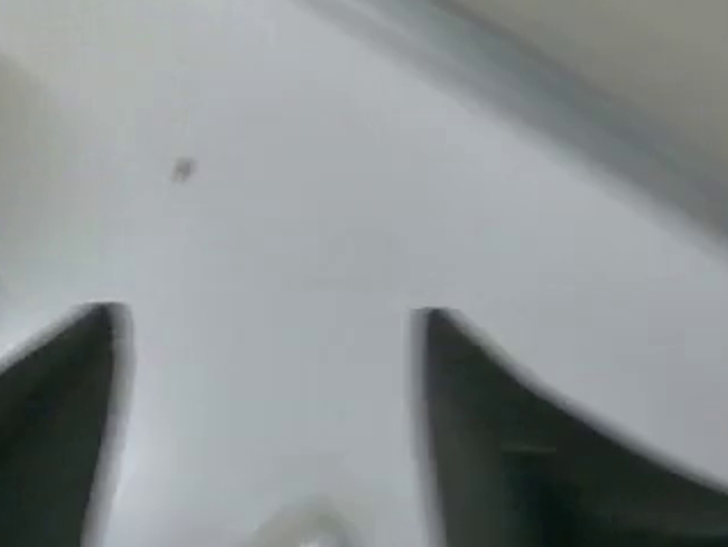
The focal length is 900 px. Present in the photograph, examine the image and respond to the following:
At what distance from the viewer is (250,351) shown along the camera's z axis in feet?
1.661

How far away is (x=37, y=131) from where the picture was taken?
0.529 meters

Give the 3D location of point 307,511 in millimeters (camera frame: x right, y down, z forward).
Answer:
(-30, 126, 485)

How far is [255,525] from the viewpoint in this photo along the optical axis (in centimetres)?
48.0

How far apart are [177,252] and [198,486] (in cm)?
13.2

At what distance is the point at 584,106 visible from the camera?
0.580 meters

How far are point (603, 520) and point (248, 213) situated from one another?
0.474 metres

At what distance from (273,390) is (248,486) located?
53 mm

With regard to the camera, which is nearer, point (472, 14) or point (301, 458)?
point (301, 458)

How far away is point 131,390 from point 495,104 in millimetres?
284

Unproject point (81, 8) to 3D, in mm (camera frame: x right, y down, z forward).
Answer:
(-182, -171, 557)

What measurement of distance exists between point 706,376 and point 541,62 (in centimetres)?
21.8

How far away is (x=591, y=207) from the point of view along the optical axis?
0.558 m

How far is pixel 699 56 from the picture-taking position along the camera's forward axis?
1.674 ft

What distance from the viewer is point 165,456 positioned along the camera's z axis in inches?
19.06

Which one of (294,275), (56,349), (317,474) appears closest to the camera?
(56,349)

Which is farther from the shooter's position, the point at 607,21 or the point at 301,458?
the point at 607,21

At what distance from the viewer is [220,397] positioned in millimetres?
497

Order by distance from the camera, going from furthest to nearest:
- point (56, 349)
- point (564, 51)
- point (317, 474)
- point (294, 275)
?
1. point (564, 51)
2. point (294, 275)
3. point (317, 474)
4. point (56, 349)

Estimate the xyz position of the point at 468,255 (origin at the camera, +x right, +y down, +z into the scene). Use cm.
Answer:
(6.1, -1.1, 53.9)

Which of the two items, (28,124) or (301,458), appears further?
(28,124)

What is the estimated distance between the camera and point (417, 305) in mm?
526

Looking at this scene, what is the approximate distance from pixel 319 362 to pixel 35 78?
0.249 metres
